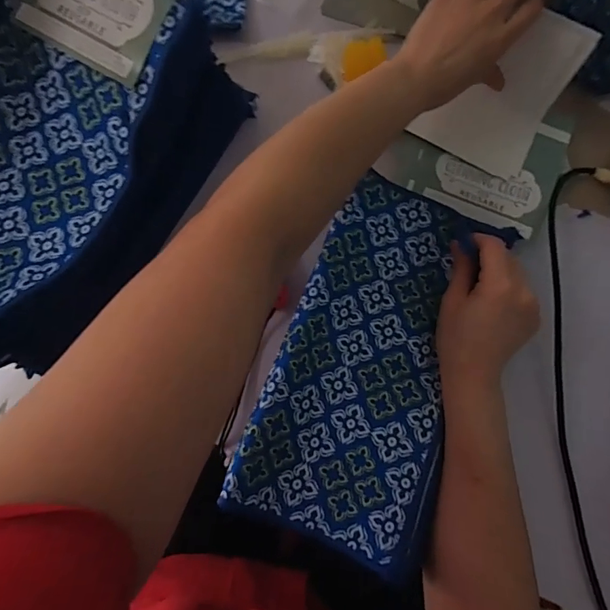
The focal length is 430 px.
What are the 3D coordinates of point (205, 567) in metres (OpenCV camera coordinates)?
(-0.097, 0.257, 0.424)

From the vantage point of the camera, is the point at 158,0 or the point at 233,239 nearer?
the point at 233,239

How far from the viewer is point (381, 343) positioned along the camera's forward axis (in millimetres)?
363

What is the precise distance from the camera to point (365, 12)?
46.3 centimetres

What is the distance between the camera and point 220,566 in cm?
42.7

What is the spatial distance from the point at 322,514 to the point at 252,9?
1.669 ft

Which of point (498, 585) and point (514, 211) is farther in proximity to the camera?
point (514, 211)

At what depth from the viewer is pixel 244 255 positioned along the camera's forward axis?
0.209 metres

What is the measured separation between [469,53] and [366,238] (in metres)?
0.165

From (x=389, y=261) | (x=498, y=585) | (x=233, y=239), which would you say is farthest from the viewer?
(x=389, y=261)

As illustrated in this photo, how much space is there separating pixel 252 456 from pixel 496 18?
38.6cm

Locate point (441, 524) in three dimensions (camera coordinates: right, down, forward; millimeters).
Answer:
(102, 163, 322)

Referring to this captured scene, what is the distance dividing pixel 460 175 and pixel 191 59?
0.259m

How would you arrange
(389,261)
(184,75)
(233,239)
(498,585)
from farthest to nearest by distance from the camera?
(389,261), (184,75), (498,585), (233,239)

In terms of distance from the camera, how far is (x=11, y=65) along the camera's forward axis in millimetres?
333

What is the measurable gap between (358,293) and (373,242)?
0.156 ft

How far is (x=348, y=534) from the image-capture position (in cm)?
32.7

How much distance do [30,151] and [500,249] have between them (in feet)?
1.220

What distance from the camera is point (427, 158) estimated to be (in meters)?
0.420

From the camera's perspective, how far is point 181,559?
0.437 metres

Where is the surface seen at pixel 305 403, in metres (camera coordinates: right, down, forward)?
(0.000, 0.078, 0.341)

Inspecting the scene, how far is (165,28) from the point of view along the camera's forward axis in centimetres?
29.9

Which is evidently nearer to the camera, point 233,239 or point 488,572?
point 233,239
